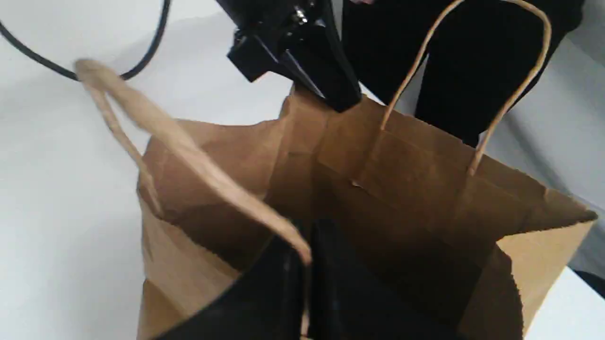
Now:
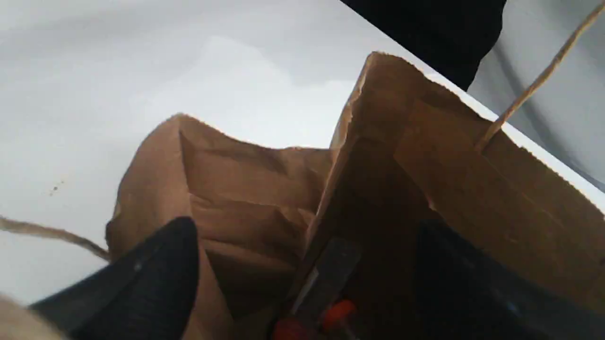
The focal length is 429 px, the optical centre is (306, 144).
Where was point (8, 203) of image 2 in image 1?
out of view
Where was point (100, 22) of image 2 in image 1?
[17, 116]
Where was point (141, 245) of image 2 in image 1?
on the gripper
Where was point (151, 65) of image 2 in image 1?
[67, 163]
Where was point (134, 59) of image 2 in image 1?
[50, 157]
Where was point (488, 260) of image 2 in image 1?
on the gripper
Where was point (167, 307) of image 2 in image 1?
on the gripper
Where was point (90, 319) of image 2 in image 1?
on the gripper
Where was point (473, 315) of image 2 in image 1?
on the gripper
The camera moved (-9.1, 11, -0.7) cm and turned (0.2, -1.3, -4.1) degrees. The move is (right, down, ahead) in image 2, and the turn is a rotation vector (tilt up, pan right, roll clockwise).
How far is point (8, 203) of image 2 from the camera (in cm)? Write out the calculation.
Match in image 1: out of view, so can't triangulate
Depth by eye ≈ 41.6 cm
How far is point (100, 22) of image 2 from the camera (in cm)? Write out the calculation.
Match in image 1: (17, 116)
Lens distortion: small
Corrected for the turn = (17, 116) rotated by (-0.2, 1.3, 4.1) degrees = (34, 98)
Parallax in y = 98 − 22 = 76 px
Pixels from centre = 98 − 144 = -46 px
Depth = (focal length × move down − pixels from centre × move ahead) ÷ parallax = (429 × 11 − (-46) × (-0.7)) ÷ 76 = (4719 − 32.2) ÷ 76 = 4686.8 ÷ 76 = 61.7 cm
